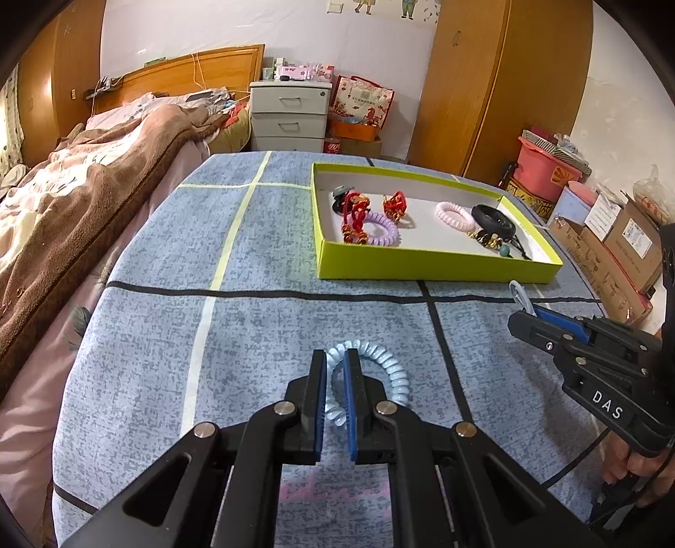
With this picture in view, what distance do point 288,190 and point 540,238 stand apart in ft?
1.02

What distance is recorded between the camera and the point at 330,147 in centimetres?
132.2

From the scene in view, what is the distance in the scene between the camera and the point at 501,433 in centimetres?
11.7

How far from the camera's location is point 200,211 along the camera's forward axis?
8.98 inches

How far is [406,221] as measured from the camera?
0.25 metres

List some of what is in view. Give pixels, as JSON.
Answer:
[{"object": "pale blue spiral hair tie", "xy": [382, 363]}, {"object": "red bin", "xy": [544, 169]}]

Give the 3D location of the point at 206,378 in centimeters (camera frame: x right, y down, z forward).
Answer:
(-7.0, 4.8, 12.5)

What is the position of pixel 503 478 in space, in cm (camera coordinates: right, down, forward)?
(4.6, 5.1, 4.4)

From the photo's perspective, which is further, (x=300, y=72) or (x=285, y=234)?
(x=300, y=72)

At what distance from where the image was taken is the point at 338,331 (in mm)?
159

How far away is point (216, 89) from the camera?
1047mm

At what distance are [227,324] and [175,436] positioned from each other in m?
0.07

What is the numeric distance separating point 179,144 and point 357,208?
24.02 inches

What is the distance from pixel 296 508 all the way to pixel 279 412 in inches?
2.40

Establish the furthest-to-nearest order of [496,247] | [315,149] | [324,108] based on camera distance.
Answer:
[315,149], [324,108], [496,247]

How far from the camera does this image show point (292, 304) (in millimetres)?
166

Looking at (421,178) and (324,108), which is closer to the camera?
(421,178)

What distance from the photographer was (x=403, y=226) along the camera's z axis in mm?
245
